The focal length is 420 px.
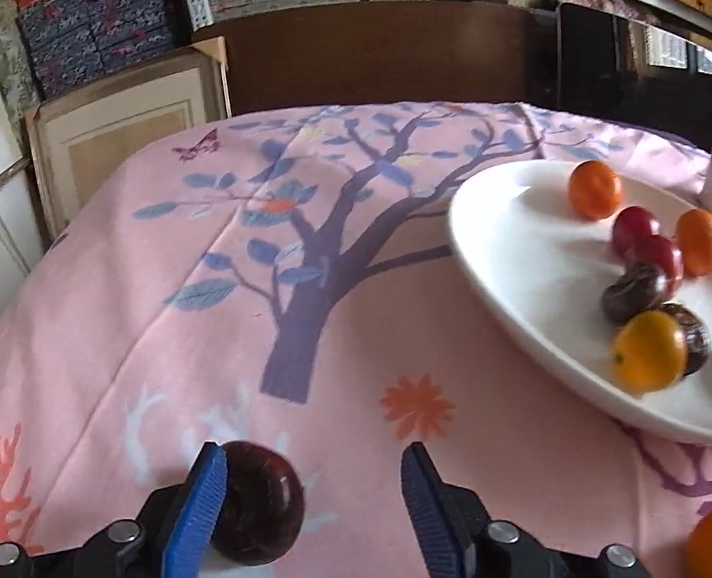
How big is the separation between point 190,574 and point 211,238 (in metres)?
0.249

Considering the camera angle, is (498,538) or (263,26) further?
(263,26)

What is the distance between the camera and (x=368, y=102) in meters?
1.018

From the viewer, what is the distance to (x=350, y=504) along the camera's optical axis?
0.142 metres

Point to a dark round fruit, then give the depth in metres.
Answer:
(261,504), 0.119 metres

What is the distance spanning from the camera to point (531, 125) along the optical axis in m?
0.433

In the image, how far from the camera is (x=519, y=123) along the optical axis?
0.433 metres

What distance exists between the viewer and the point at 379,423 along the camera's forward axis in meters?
0.170

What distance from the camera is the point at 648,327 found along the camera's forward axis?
0.148m

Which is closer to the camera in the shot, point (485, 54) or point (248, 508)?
point (248, 508)

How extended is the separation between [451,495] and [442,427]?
0.265ft

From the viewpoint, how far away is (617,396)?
0.421 feet

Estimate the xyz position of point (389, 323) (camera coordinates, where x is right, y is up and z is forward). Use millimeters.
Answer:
(17, -17, 214)

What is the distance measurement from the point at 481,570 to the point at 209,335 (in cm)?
18.2

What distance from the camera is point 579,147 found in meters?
0.404

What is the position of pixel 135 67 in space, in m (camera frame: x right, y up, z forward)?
(-0.574, 0.637, 0.912)

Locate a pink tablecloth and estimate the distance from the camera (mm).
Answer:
(184, 345), 205 mm

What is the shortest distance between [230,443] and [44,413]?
119 millimetres

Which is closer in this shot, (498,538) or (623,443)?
(498,538)
